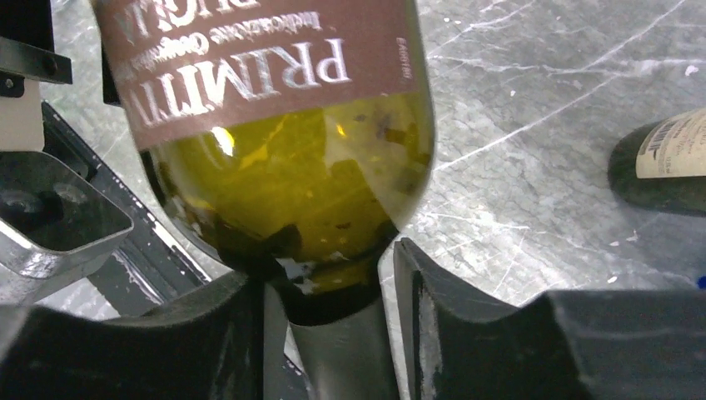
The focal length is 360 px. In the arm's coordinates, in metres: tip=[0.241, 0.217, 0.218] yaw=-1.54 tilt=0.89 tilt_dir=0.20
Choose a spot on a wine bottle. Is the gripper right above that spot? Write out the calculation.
Wine bottle: pixel (658, 157)
Where the gripper would land: (399, 217)
Offset right in the picture: about 0.182 m
Offset up in the picture: about 0.045 m
Picture right, in the arm's axes = (cos(yaw), sin(yaw)) = (cos(-1.54), sin(-1.54)) = (0.031, -1.000)
Picture up, in the arm's axes = (-sin(yaw), cos(yaw)) = (1.000, 0.031)
Move = offset right * picture right + offset up * picture up = 0.182 * (0.031, -1.000) + 0.045 * (1.000, 0.031) = (0.051, -0.181) m
New position = tip + move = (0.241, 0.217) + (0.051, -0.181) = (0.292, 0.036) m
Distance to move = sqrt(0.051^2 + (-0.181)^2) = 0.188 m
Lined up (within 0.02 m)? 0.188 >= 0.02, so no
